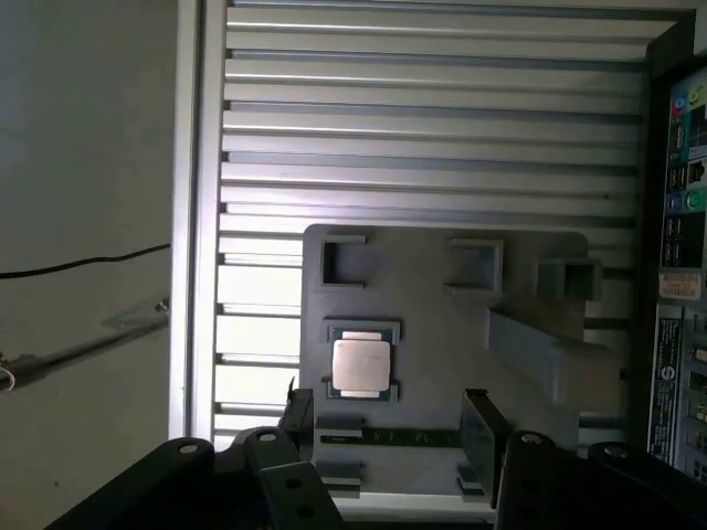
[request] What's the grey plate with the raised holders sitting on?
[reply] A ribbed metal surface
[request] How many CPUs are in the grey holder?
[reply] Just one
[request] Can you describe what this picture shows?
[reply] A wrist camera view of black gripper fingers over a grey fixture plate holding a processor and a RAM stick on a ribbed metal surface, with part of a computer's rear panel at the right edge.
[request] How far is the pale grey floor @ [90, 133] from the point at [488, 347]? Reply in plain English.
[reply] The distance of the pale grey floor @ [90, 133] from the point at [488, 347] is about 1251 mm.
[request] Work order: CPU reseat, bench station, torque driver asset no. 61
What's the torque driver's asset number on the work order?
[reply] 61
[request] Could you estimate how far the pale grey floor @ [90, 133] is from the camera? Reply in plain English.
[reply] The depth of the pale grey floor @ [90, 133] is 1173 mm.
